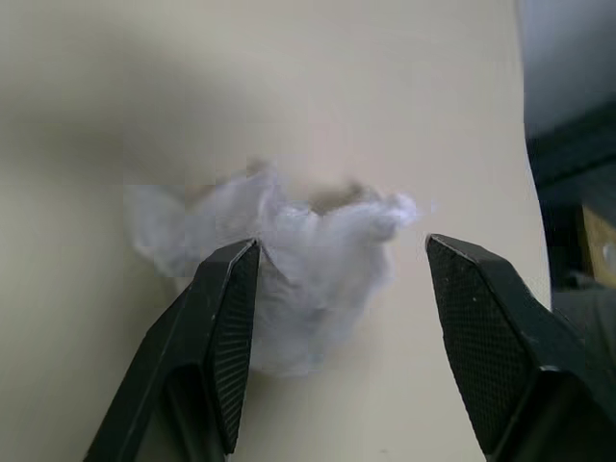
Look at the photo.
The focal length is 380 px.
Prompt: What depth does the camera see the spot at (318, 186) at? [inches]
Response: about 5.6 in

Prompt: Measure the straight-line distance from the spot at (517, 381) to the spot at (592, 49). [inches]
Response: about 42.4 in

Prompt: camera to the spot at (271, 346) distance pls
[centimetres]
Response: about 9.9 cm

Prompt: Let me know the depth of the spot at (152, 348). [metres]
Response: about 0.061 m

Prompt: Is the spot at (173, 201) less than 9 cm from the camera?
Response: no

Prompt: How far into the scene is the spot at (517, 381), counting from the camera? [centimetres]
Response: about 6.0 cm

